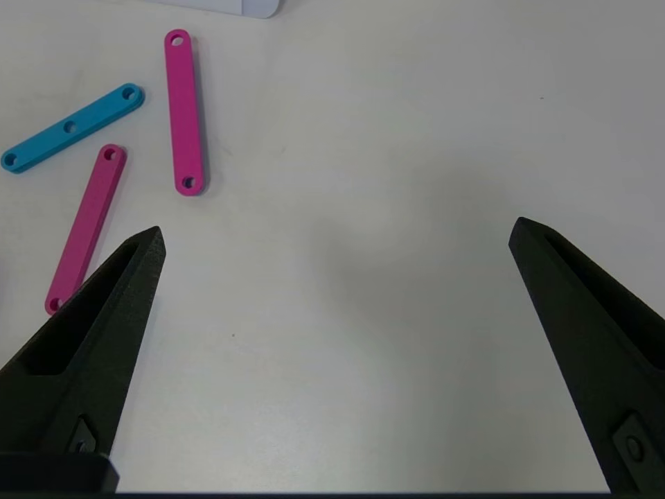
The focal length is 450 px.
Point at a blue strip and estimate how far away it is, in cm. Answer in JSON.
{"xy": [122, 99], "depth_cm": 33.2}
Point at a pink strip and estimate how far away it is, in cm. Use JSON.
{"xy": [178, 40], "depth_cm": 34.0}
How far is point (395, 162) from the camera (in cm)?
31.0
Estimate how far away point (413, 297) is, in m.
0.290
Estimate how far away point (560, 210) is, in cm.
29.2
